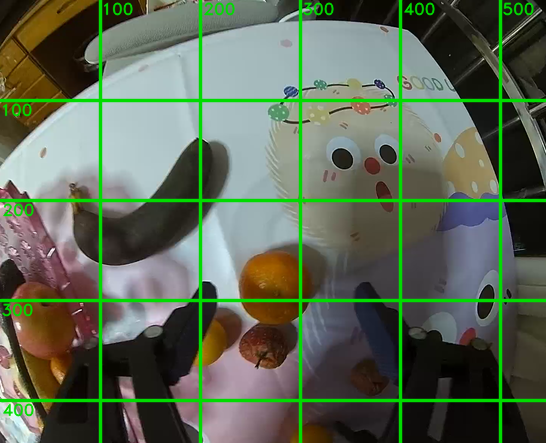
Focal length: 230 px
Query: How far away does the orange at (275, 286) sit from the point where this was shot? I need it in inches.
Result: 5.0 inches
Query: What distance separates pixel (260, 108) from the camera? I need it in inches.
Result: 7.0 inches
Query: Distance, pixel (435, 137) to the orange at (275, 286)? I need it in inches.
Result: 8.5 inches
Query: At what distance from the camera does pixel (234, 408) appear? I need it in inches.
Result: 5.7 inches
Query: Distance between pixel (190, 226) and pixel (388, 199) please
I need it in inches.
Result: 6.1 inches
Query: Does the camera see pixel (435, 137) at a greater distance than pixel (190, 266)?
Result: yes
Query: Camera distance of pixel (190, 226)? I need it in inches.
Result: 6.4 inches
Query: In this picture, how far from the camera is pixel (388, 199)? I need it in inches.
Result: 6.9 inches
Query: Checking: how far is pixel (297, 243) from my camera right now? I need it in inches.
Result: 6.5 inches
